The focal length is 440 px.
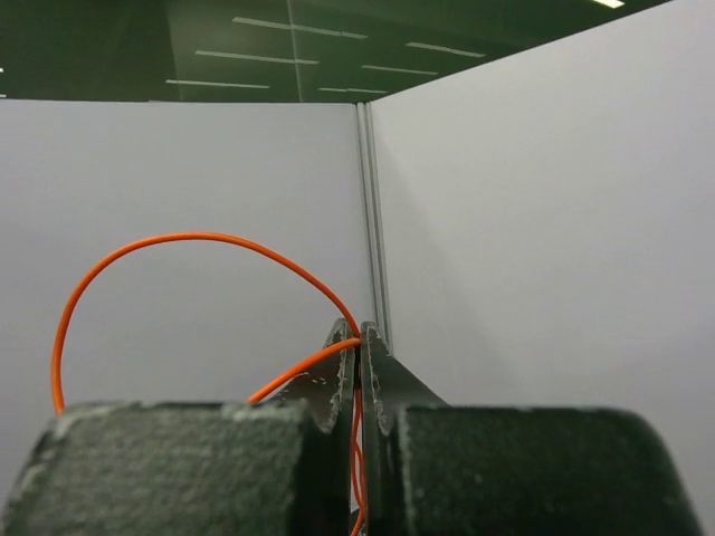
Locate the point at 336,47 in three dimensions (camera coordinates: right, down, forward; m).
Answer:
(-0.165, -1.485, 2.865)

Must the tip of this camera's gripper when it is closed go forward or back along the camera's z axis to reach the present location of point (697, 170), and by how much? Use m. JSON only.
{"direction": "forward", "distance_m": 0.385}

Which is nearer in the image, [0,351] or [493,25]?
[0,351]

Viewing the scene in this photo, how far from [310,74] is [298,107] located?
2110mm

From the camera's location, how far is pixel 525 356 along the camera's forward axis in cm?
78.7

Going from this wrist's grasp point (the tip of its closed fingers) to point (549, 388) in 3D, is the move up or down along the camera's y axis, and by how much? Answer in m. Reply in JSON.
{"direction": "down", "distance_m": 0.182}

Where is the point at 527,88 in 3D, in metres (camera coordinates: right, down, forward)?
(0.263, -0.292, 0.689)

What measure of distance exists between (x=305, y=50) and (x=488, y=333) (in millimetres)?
2534

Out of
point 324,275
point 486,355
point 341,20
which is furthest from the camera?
point 341,20

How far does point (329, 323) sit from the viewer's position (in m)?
1.01

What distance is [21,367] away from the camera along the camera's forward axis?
0.69 meters

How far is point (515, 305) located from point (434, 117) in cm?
39.1

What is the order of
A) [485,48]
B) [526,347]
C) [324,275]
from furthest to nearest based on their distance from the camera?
[485,48] > [324,275] > [526,347]

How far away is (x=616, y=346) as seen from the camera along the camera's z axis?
0.65 m

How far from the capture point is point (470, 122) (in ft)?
2.58

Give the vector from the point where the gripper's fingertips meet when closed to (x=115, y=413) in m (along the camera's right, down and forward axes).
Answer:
(-0.018, -0.008, -0.114)

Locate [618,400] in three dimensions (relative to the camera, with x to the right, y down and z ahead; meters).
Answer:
(0.394, 0.196, 0.666)

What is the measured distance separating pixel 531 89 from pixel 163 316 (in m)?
0.74

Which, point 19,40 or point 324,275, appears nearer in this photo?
point 324,275

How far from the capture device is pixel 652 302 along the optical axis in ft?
1.97

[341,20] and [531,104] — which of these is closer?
[531,104]

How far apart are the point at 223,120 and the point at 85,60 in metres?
2.15

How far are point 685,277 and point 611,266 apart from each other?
9.3cm

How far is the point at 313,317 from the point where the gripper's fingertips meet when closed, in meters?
0.85

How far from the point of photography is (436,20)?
10.563 ft

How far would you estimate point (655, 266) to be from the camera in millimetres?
592

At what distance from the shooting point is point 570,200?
0.67 metres
